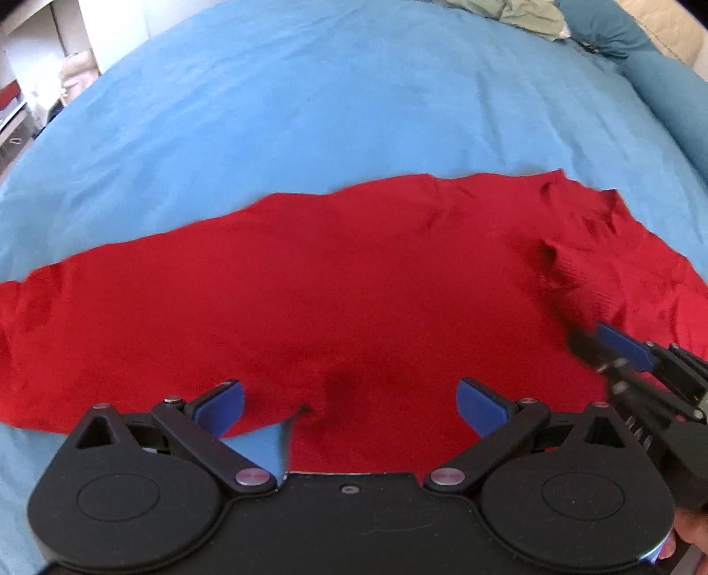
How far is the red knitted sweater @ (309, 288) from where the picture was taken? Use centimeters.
Approximately 18.8 centimeters.
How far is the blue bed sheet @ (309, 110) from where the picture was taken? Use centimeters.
Approximately 26.5 centimeters.
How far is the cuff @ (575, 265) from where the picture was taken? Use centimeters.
Approximately 19.5 centimeters.
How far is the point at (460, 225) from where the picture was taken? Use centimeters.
Approximately 21.4 centimeters.
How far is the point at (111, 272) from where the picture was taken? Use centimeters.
Approximately 18.2 centimeters.
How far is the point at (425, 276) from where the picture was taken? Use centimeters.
Approximately 19.5 centimeters.
